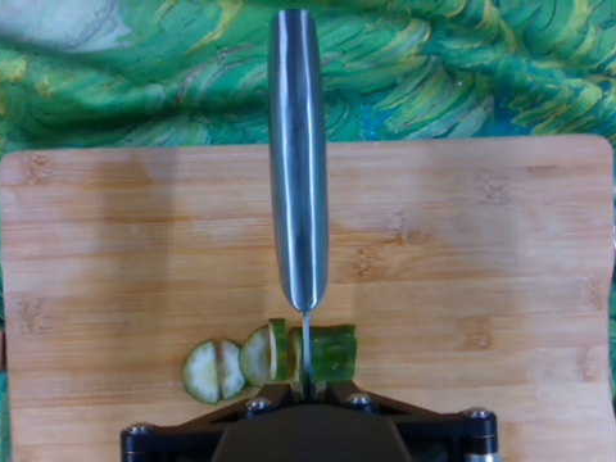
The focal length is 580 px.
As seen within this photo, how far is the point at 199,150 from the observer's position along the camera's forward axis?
0.316m

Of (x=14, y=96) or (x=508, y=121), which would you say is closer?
(x=14, y=96)

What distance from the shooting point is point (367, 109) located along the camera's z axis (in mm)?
330

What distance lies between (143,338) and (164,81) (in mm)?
138

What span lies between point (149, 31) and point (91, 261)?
0.128 metres

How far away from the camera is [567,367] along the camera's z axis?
1.049 ft

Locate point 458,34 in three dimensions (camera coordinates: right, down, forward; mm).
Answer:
(82, -107, 317)

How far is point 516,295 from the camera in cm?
31.9

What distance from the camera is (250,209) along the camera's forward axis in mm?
317

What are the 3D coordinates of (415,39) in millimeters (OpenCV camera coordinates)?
(57, -102, 311)

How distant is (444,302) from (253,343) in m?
0.107

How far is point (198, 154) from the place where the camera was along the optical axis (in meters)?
0.316

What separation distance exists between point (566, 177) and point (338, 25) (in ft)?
0.491

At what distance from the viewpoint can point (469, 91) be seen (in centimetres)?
32.5

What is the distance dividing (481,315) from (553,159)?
0.094 m

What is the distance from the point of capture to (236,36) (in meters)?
0.309

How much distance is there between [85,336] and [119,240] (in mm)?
55

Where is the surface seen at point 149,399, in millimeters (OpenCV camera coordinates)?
(-86, 92, 317)

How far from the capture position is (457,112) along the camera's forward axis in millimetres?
329
